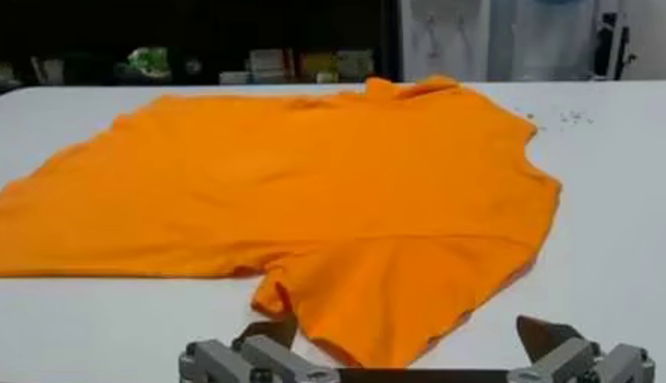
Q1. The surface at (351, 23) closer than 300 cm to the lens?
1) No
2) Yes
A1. 2

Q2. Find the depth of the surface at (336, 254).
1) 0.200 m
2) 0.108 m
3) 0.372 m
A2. 3

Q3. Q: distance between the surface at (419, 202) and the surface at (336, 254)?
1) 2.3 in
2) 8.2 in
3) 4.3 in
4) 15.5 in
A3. 3

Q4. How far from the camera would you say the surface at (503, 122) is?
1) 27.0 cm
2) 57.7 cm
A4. 2

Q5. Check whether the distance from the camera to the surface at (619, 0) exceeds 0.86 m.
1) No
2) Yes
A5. 2

